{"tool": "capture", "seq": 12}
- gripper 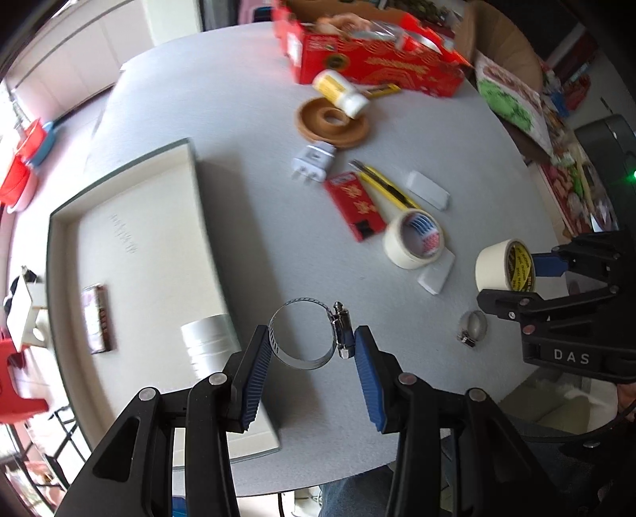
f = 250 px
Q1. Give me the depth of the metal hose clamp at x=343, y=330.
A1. Close to 107 mm.

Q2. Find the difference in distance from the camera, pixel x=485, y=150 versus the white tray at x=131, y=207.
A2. Just about 79 mm.

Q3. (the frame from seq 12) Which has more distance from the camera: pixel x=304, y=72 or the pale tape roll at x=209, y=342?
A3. Pixel x=304, y=72 is further.

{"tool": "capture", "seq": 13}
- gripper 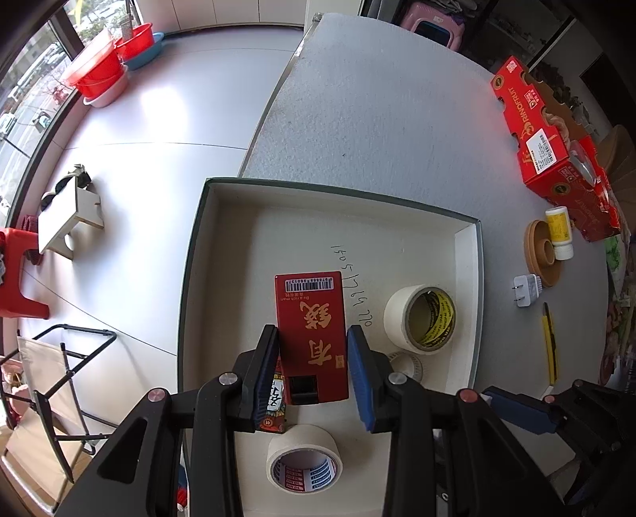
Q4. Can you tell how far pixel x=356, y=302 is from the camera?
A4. It's 168 mm away.

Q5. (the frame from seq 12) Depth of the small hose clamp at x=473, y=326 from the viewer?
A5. Maybe 192 mm.

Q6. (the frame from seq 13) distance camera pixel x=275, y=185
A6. Pixel x=275, y=185 sits about 146 mm away.

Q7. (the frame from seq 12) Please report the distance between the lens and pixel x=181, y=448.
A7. Around 140 mm.

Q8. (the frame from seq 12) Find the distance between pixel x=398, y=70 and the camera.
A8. Pixel x=398, y=70 sits about 229 mm away.

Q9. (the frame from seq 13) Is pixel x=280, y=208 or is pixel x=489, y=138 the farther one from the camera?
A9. Pixel x=489, y=138 is further.

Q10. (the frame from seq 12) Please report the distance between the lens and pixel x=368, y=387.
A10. About 82 mm.

